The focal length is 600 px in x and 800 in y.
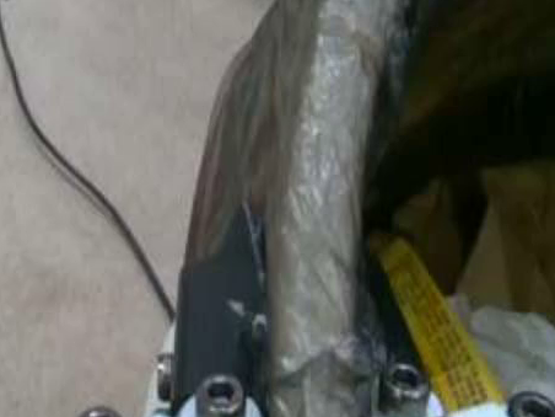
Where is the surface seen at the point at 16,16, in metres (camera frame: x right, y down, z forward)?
(-0.343, -0.190, 0.763)

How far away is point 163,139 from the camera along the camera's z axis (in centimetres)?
66.4

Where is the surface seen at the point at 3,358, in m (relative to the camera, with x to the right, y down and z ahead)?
(-0.245, 0.101, 0.507)

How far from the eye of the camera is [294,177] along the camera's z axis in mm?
104

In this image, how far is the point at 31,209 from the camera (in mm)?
597

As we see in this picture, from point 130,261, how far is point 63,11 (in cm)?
33.8

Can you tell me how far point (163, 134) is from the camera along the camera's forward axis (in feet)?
2.187

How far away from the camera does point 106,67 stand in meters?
0.721

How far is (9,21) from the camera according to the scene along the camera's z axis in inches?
29.75

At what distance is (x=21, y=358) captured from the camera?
509 mm

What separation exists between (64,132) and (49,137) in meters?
0.017

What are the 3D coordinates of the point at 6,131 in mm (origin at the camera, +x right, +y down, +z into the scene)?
(-308, -66, 654)

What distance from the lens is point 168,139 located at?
26.17 inches

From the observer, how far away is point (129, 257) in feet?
1.895
